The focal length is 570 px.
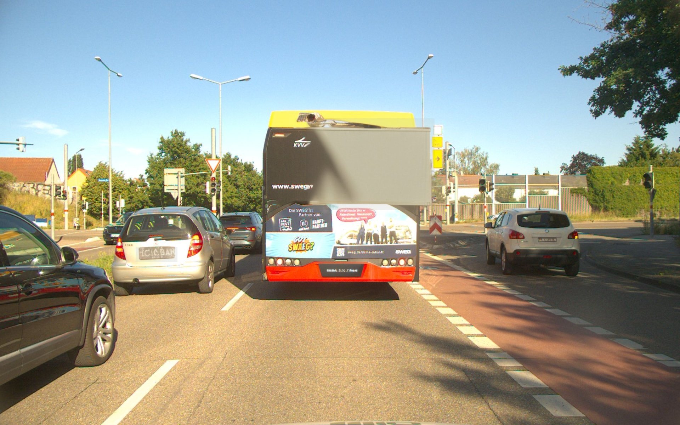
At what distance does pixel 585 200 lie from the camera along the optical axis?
6640 centimetres

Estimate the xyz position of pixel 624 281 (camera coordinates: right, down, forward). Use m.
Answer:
(6.18, 1.53, 12.68)

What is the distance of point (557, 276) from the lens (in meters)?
13.5

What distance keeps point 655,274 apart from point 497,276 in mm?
3439

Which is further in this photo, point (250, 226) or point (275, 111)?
point (250, 226)

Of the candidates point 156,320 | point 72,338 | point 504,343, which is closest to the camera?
point 72,338

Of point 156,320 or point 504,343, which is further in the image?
point 156,320

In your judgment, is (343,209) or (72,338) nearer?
(72,338)

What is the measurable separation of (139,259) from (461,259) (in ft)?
34.5

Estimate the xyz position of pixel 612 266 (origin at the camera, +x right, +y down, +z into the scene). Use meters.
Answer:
(6.99, 1.45, 14.96)

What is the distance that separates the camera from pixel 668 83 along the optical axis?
14.3m

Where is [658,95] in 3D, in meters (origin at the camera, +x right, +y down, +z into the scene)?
(8.04, -2.78, 14.70)

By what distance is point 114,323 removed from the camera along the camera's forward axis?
20.0 ft

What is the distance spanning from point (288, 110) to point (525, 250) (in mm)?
6967

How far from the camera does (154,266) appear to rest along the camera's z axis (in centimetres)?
1023

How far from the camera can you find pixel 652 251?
18775mm

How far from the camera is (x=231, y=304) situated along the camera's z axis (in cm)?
932

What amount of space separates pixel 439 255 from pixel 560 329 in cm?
1184

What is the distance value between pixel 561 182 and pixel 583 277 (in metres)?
56.3

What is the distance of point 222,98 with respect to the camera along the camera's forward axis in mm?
32902

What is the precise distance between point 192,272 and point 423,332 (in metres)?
4.82

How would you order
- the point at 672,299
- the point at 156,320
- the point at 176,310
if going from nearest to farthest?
1. the point at 156,320
2. the point at 176,310
3. the point at 672,299

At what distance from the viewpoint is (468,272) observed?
46.5 feet
